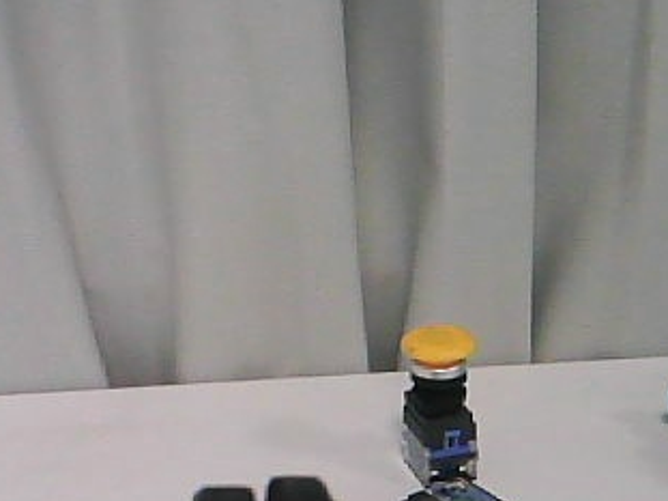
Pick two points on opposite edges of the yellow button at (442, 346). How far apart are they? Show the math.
Physical span ≈ 3.6 cm
Edges: (402, 346), (475, 346)
Span in the image = 475 − 402 = 73 px
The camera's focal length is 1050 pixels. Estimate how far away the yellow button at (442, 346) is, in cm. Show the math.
Distance from the camera = focal length × physical span ÷ span in the image = 1050 × 3.6 ÷ 73 = 51.8 cm
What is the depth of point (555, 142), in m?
0.643
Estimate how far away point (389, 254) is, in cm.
66.3
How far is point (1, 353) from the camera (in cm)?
67.5
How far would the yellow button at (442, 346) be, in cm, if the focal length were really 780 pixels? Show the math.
Distance from the camera = focal length × physical span ÷ span in the image = 780 × 3.6 ÷ 73 = 38.5 cm
